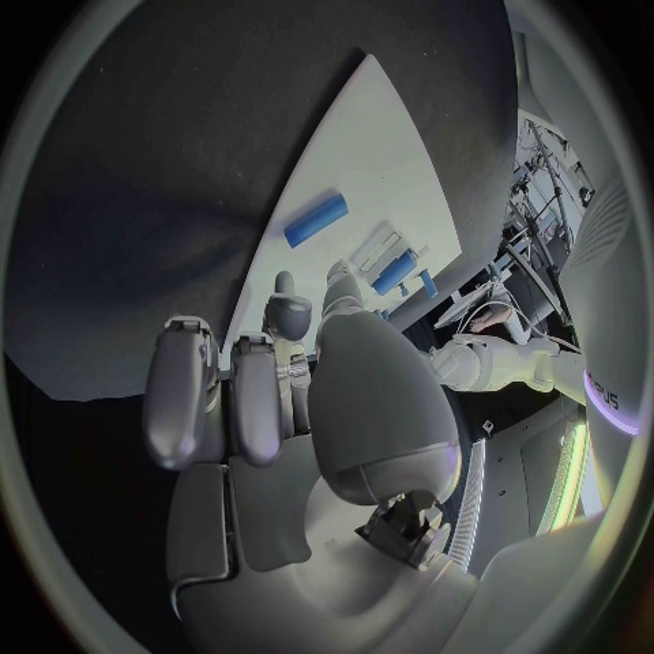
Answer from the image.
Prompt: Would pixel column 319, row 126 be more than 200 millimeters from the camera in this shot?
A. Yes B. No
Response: B. No

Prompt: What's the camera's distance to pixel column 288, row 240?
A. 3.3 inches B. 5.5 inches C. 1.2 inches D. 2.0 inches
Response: B. 5.5 inches

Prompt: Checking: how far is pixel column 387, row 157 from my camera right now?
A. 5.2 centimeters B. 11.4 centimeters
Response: B. 11.4 centimeters

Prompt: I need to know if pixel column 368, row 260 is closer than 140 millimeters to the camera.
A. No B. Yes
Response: A. No

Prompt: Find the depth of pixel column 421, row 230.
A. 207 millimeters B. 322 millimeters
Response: A. 207 millimeters

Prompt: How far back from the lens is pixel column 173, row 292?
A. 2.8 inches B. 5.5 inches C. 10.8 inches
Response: B. 5.5 inches

